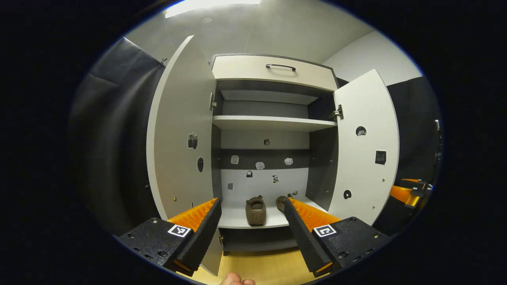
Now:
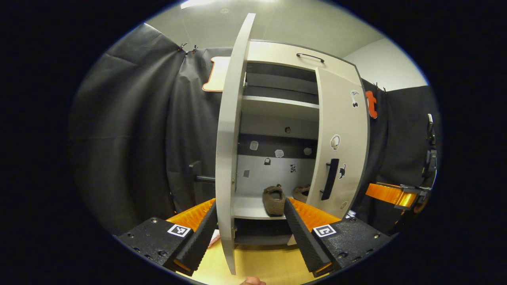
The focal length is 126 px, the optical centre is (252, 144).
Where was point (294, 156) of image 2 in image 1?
[275, 167]
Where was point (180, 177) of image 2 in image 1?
hidden
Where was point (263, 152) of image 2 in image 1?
[245, 165]
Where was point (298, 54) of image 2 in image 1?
[267, 66]
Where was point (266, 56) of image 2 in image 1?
[235, 72]
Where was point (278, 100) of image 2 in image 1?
[246, 118]
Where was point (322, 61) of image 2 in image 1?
[294, 69]
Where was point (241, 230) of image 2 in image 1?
[228, 239]
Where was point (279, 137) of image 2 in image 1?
[259, 150]
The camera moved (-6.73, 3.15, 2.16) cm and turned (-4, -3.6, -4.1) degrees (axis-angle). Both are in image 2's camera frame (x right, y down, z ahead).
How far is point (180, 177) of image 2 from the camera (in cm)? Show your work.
Match in image 1: hidden, so can't triangulate
Depth by eye ≈ 63.7 cm
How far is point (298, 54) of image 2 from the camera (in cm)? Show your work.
Match in image 1: (267, 66)
Lens distortion: too large to triangulate
Depth by eye ≈ 34.1 cm
